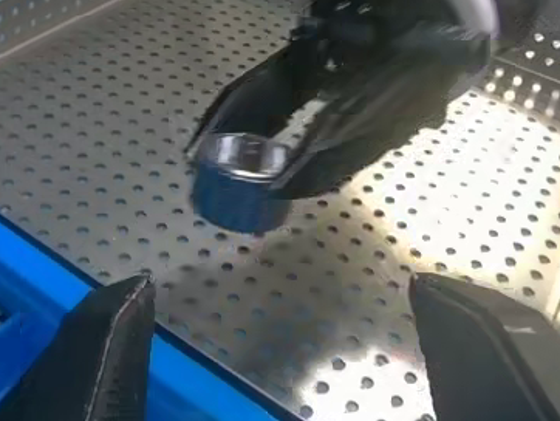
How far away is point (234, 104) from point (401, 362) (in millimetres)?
139

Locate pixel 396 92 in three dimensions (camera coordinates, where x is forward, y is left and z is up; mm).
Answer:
(209, -39, 40)

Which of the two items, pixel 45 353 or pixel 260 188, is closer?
pixel 45 353

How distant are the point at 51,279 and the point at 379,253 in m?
0.177

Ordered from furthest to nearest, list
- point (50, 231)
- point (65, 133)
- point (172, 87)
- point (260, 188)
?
point (172, 87) → point (65, 133) → point (50, 231) → point (260, 188)

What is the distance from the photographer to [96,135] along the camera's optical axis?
0.363 m

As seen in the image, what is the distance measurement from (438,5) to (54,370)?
0.200 metres

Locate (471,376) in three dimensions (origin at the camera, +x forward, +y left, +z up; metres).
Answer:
(0.084, -0.026, -0.023)

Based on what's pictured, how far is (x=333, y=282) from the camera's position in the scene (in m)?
0.307

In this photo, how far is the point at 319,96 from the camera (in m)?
0.262

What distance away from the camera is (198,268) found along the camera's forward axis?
11.82 inches

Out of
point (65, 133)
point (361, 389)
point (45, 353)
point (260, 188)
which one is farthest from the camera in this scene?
point (65, 133)

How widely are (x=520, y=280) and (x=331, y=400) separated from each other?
0.131 metres

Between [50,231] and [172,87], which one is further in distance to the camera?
[172,87]

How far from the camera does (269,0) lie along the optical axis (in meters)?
0.521

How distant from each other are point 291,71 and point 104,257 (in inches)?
5.17

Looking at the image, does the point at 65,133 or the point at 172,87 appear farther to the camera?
the point at 172,87

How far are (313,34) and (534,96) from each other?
28.3cm

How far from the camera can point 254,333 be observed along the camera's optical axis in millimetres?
277

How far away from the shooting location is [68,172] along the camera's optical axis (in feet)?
1.102

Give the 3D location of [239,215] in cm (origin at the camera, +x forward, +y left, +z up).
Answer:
(20.0, 1.4, -0.2)

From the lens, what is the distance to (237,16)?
493mm

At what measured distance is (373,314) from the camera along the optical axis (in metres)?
0.295
